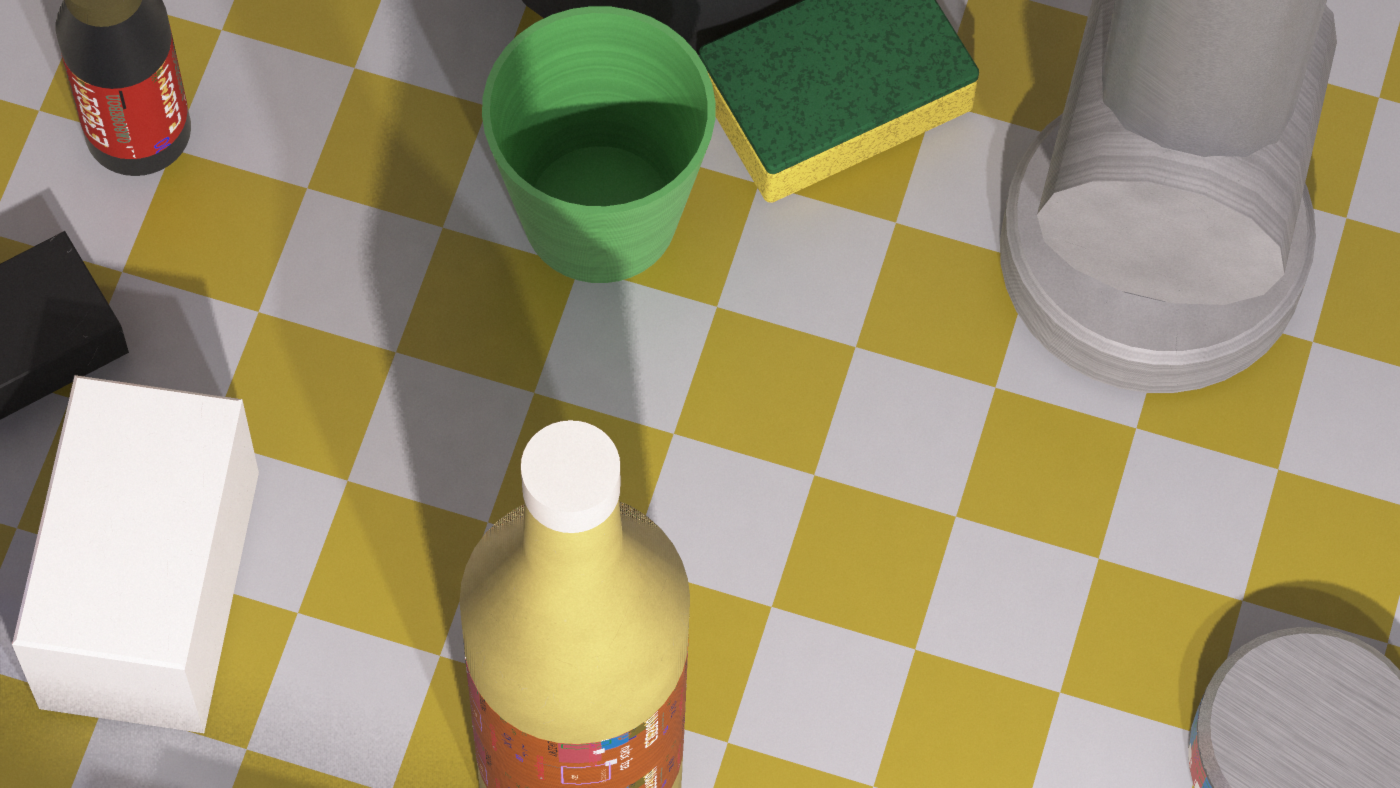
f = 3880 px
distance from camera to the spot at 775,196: 1.54 meters
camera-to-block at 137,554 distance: 1.40 meters
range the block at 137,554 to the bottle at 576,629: 0.23 meters
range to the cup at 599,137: 1.55 meters
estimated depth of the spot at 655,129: 1.53 meters
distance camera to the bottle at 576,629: 1.24 meters
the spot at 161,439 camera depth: 1.42 meters
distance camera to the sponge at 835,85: 1.53 meters
